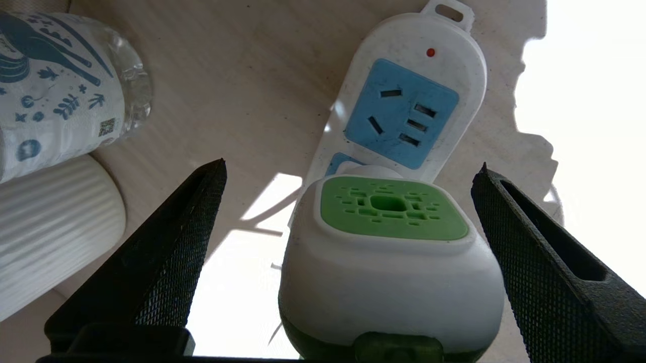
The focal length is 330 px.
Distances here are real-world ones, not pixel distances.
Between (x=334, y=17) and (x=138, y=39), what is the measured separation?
10.5 centimetres

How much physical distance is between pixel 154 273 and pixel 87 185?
180mm

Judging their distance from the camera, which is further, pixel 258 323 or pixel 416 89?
pixel 258 323

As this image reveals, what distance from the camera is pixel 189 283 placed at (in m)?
0.091

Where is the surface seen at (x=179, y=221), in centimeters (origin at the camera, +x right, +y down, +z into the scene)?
(-3.9, 0.9, 8.9)

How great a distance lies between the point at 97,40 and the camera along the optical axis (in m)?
0.164

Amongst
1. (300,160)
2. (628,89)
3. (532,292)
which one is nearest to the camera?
(532,292)

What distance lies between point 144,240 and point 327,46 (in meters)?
0.116

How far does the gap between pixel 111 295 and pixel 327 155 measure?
11.2cm

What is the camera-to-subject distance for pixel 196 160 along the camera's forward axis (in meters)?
0.197

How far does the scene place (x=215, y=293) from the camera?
0.802 ft

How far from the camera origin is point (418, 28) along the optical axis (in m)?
0.128

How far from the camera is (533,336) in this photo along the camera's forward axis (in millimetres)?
86

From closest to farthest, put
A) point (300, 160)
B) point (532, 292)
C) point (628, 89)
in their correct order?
point (532, 292), point (628, 89), point (300, 160)

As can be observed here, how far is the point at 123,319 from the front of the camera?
0.203 ft

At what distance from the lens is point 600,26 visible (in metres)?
0.124

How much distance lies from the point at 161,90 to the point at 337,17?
0.104 metres

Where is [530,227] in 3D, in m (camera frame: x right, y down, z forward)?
(0.057, 0.011, 0.089)

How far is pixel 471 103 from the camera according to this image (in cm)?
13.3

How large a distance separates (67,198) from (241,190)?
10.7 cm

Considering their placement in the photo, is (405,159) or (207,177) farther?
(405,159)

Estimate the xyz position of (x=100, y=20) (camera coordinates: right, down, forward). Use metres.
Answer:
(-0.119, -0.089, 0.175)
